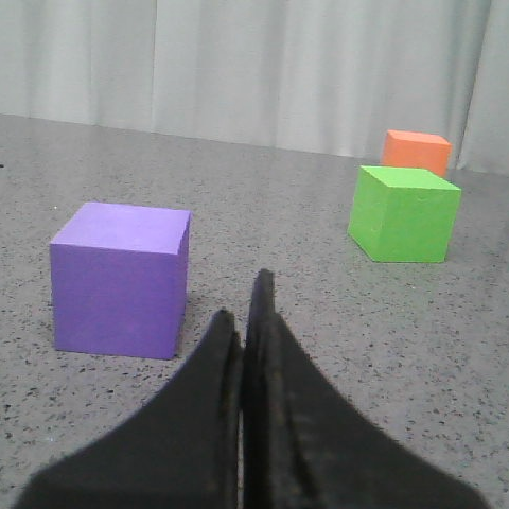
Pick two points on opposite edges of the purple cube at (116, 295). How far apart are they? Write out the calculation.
Physical size ≈ 8.1 cm
Endpoints: (113, 354), (121, 205)
Size in the image = sqrt((121 - 113)^2 + (354 - 205)^2) = 149 px
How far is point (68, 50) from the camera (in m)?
0.734
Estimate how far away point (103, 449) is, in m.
0.064
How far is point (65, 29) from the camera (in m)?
0.724
